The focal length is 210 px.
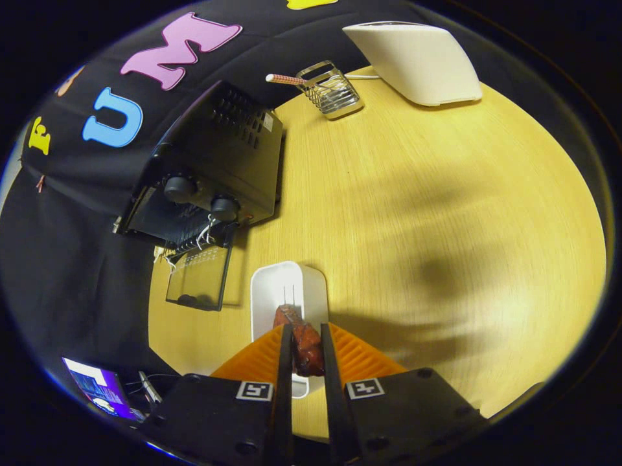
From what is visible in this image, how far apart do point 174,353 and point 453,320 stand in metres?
0.608

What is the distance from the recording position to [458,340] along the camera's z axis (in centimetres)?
13.2

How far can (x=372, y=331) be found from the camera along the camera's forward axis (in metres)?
0.182

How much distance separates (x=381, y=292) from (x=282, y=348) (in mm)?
125

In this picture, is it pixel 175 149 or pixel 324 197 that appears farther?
pixel 324 197

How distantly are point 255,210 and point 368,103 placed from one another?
28.5cm

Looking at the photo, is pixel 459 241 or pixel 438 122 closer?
pixel 459 241

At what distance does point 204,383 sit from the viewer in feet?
0.187

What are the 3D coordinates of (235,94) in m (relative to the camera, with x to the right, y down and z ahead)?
(-0.122, -0.273, 0.267)

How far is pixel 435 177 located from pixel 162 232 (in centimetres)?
52.9

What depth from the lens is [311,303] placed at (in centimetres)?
19.2

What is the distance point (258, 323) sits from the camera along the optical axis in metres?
0.209

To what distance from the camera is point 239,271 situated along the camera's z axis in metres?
0.320

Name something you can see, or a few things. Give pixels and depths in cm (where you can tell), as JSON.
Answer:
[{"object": "wire basket", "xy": [331, 90]}, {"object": "food", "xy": [305, 347]}, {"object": "wooden table", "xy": [431, 213], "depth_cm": 19.1}, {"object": "white box", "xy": [418, 61]}]

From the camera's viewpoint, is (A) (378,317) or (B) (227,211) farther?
(B) (227,211)

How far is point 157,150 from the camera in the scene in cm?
16.4

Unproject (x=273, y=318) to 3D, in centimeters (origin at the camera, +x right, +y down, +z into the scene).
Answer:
(-4.2, 11.1, 22.0)

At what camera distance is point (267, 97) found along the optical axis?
0.505 m
